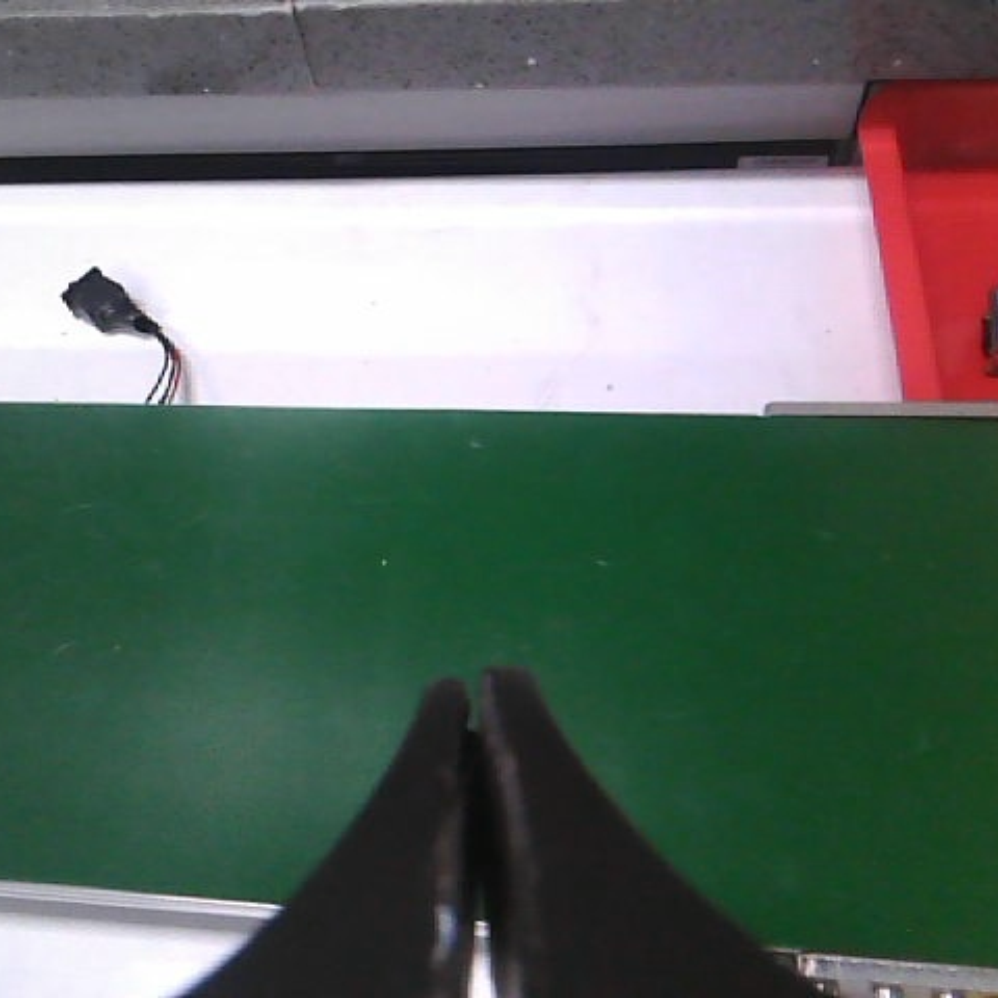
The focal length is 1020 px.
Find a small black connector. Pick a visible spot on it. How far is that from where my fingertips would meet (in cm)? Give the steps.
Where the fingertips would meet: at (487, 753), depth ≈ 11.7 cm
Small black connector: at (96, 300), depth ≈ 42.7 cm
Ahead = object depth − fingertip depth = 42.7 − 11.7 = 31.0 cm
Right of the fingertips ≈ -16.1 cm
Down from the fingertips ≈ -10.5 cm
Distance = √(ahead² + right² + down²) = √(31.0² + (-16.1)² + (-10.5)²) = 36.5 cm
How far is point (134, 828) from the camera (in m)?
0.26
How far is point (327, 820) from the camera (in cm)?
25.7
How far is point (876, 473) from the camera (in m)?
0.29
